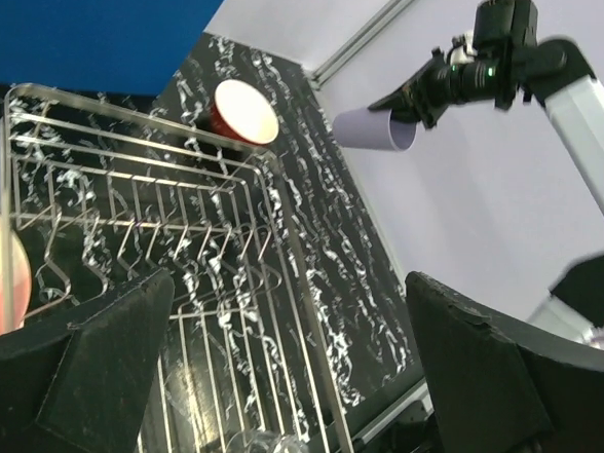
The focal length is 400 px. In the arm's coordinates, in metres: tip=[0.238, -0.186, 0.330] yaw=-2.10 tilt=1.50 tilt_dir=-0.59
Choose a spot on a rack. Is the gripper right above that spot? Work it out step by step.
Rack: pixel (113, 194)
Going straight down, the gripper lands at: (56, 407)
Error right in the image ≈ -0.014 m (as if seen from straight overhead; perspective puts the point's pixel right of the landing spot)
Error up in the image ≈ 0.234 m
Image right, in the arm's axes = (cos(yaw), sin(yaw)) = (cos(-2.10), sin(-2.10)) = (-0.505, -0.863)
Image up, in the arm's axes = (-sin(yaw), cos(yaw)) = (0.863, -0.505)
Move = error right × image right + error up × image up = -0.014 × (-0.505, -0.863) + 0.234 × (0.863, -0.505) = (0.209, -0.106) m
New position = tip + move = (0.238, -0.186) + (0.209, -0.106) = (0.447, -0.292) m
Distance to move = √(0.209² + (-0.106)²) = 0.234 m
Lined up (within 0.02 m)? 0.234 ≥ 0.02, so no
